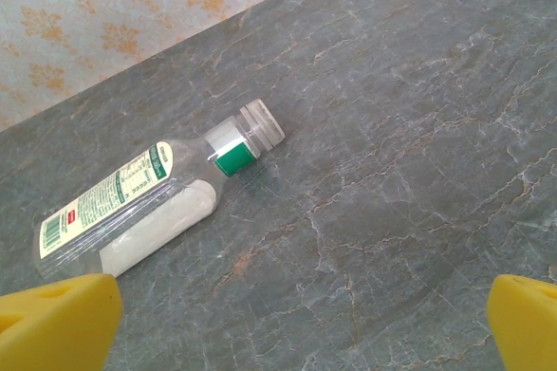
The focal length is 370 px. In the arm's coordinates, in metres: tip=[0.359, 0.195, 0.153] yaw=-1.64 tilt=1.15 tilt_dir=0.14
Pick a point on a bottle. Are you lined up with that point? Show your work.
Bottle: at (169, 188)
Spot straight below the gripper: (418, 362)
Gap right in the image ~ -0.144 m
Gap up in the image ~ 0.112 m
Image right, in the arm's axes = (cos(yaw), sin(yaw)) = (cos(-1.64), sin(-1.64)) = (-0.069, -0.998)
Image up, in the arm's axes = (-sin(yaw), cos(yaw)) = (0.998, -0.069)
Move = gap right * image right + gap up * image up = -0.144 * (-0.069, -0.998) + 0.112 * (0.998, -0.069) = (0.122, 0.136) m
Goal = tip + move = (0.359, 0.195) + (0.122, 0.136) = (0.481, 0.331) m
Length of the move = sqrt(0.122**2 + 0.136**2) = 0.183 m
Lined up (within 0.02 m)? 0.183 >= 0.02, so no
